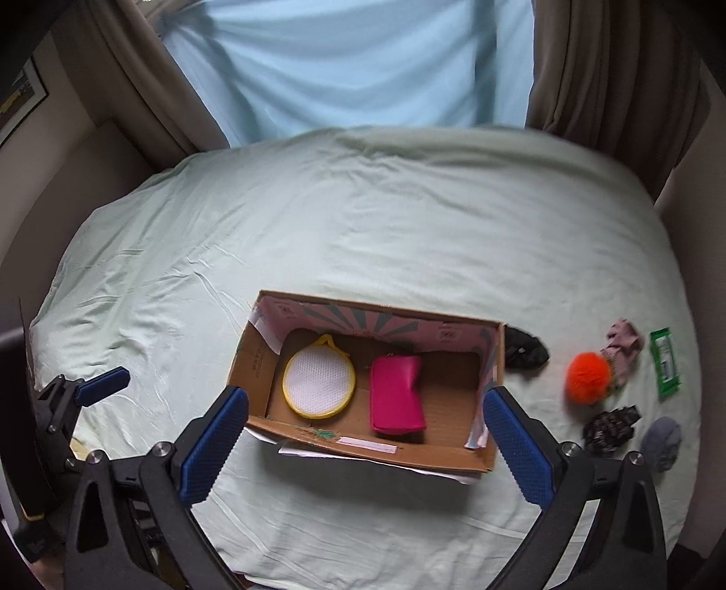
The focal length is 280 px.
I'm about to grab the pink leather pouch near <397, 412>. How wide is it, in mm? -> 60
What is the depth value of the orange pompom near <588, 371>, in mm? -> 269
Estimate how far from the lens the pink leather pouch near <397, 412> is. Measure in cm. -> 31.8
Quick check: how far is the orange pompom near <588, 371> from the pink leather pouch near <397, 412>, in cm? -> 26.1
